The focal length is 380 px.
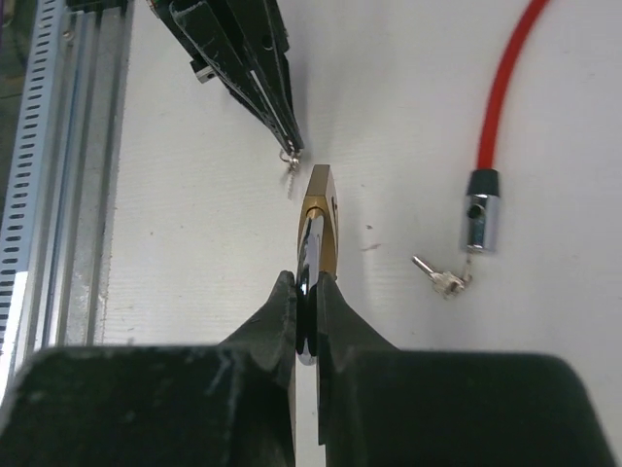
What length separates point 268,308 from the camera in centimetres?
10.3

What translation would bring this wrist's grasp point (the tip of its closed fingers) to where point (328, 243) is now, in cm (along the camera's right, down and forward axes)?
(0.8, -1.4, 1.7)

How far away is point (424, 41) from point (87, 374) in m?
0.361

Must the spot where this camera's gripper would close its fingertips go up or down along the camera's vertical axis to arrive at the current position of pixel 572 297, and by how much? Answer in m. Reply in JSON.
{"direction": "down", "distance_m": 0.025}

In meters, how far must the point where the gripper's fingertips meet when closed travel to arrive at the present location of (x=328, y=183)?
0.049

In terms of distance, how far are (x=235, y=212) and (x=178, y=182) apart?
6.5 cm

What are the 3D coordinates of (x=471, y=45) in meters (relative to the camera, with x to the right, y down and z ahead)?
(0.134, -0.160, 0.314)

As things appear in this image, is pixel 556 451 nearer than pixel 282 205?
Yes

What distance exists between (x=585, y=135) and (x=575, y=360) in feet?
0.539

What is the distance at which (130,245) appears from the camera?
13.27 inches

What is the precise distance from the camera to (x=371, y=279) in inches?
11.43

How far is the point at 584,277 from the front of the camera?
0.262 metres

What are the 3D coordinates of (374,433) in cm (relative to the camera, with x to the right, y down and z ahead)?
(0.5, 1.6, 3.1)

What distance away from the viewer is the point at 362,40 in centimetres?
33.5

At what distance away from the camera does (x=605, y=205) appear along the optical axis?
26.9cm

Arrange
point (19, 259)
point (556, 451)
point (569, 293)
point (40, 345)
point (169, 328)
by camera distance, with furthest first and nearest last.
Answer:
point (19, 259), point (40, 345), point (169, 328), point (569, 293), point (556, 451)

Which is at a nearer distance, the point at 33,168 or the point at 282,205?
the point at 282,205

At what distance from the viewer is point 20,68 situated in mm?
420

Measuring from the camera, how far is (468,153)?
29.6cm

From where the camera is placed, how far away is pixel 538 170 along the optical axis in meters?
0.283

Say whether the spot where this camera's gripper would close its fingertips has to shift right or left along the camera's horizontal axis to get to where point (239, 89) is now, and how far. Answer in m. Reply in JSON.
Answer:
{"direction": "left", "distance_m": 0.048}

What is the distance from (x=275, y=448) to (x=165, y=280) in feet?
0.945

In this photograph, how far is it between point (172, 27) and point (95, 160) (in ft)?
0.637

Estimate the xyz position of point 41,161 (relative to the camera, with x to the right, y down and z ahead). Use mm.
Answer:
(-275, -75, 379)

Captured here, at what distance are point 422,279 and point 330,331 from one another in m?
0.211

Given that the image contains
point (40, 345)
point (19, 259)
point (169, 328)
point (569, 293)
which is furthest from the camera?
point (19, 259)

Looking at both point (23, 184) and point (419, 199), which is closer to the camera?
point (419, 199)
